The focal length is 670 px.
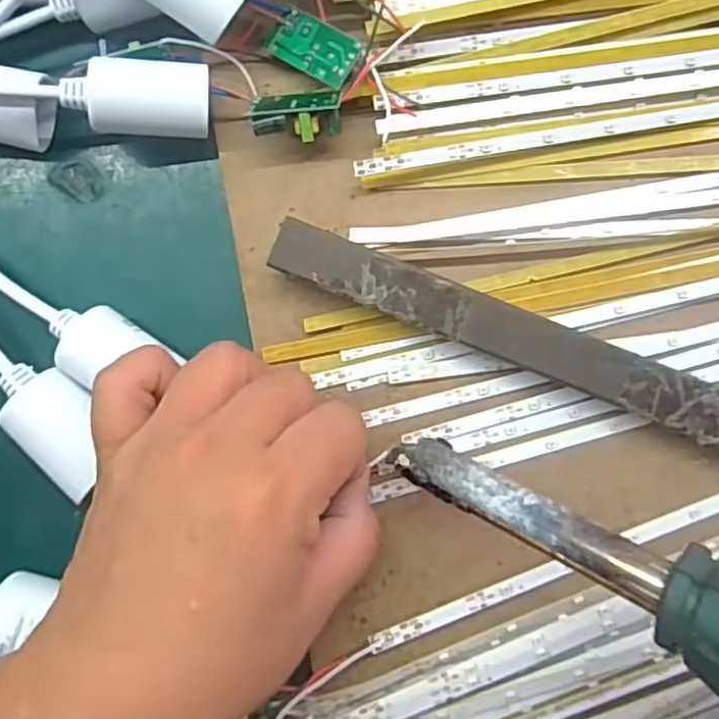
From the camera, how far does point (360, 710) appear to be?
25.4 centimetres

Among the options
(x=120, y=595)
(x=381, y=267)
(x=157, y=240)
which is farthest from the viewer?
(x=157, y=240)

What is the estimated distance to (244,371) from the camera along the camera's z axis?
233 millimetres

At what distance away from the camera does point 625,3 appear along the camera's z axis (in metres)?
0.24

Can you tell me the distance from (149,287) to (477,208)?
0.441 ft

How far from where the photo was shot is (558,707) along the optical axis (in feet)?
0.84

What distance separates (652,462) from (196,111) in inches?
8.60

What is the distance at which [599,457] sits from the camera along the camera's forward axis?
259 mm

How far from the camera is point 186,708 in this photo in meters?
0.19

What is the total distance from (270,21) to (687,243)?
7.41 inches

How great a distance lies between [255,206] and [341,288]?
0.178 ft

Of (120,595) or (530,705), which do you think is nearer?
(120,595)

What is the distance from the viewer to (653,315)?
0.26 m

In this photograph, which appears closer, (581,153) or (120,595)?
(120,595)

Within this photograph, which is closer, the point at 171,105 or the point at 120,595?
the point at 120,595

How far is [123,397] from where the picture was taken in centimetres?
22.0

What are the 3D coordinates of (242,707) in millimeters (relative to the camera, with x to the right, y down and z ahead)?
(-31, 93, 206)

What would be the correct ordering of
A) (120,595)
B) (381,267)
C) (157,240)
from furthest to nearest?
(157,240) > (381,267) > (120,595)

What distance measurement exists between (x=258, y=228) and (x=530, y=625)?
0.580 feet

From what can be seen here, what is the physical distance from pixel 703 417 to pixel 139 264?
22.1cm

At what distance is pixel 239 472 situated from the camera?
200 millimetres

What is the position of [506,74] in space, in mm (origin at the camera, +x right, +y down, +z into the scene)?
(58, -113, 248)

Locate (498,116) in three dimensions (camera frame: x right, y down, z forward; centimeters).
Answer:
(5.6, -9.8, 25.4)
